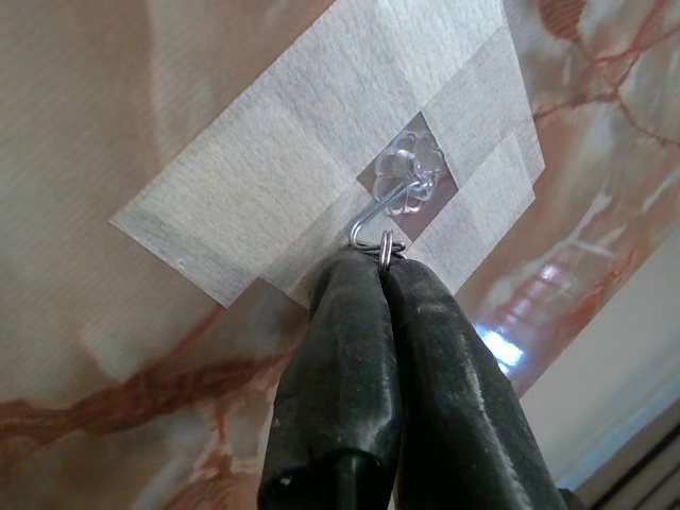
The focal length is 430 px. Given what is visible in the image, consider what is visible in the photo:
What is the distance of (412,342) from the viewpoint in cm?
6.4

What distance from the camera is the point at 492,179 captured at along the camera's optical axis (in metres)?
0.125

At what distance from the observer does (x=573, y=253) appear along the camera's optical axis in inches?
7.02

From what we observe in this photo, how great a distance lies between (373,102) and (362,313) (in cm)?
4.7

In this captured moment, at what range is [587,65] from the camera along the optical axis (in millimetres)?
126

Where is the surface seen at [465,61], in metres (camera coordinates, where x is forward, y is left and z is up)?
(0.101, -0.031, 0.044)

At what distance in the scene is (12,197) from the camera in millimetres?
66

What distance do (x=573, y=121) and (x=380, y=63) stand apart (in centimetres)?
7.9

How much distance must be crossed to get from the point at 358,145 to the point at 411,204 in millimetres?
25

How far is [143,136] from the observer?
0.072 m

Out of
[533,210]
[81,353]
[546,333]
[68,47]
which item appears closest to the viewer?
[68,47]

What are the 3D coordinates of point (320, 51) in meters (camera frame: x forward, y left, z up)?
(0.082, 0.003, 0.038)

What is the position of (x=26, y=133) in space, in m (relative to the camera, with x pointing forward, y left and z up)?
(0.063, 0.046, 0.017)

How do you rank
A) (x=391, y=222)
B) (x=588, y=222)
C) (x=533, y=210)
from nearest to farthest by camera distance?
(x=391, y=222) → (x=533, y=210) → (x=588, y=222)

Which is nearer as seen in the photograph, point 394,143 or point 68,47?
point 68,47

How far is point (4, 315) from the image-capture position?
2.84 inches

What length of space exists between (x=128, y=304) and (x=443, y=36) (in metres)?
0.088

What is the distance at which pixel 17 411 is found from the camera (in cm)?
8.2

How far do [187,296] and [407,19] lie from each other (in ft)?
0.242

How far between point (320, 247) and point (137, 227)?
40 millimetres

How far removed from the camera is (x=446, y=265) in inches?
5.18

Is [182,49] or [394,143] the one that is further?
[394,143]

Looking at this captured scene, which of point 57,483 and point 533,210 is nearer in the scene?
point 57,483
